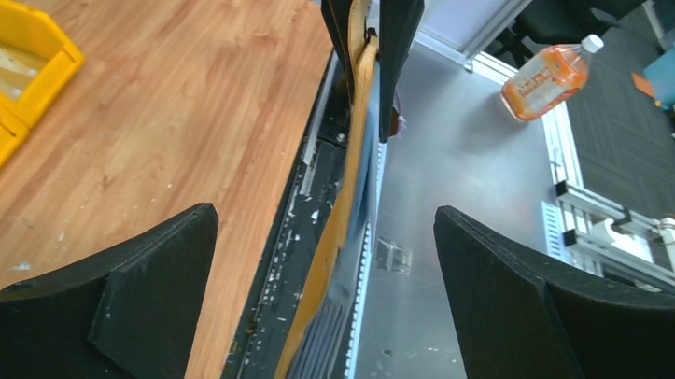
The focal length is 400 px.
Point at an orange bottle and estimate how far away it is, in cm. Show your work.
Pixel: (551, 77)
Edges: (538, 52), (570, 96)
Apparent size = √((570 − 538)² + (96 − 52)²) = 54 px
Physical size ≈ 10.5 cm
Depth = focal length × physical size ÷ apparent size = 400 × 10.5 ÷ 54 = 77.8 cm
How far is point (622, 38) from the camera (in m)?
3.81
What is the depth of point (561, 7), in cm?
224.6
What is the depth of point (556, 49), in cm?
76.6
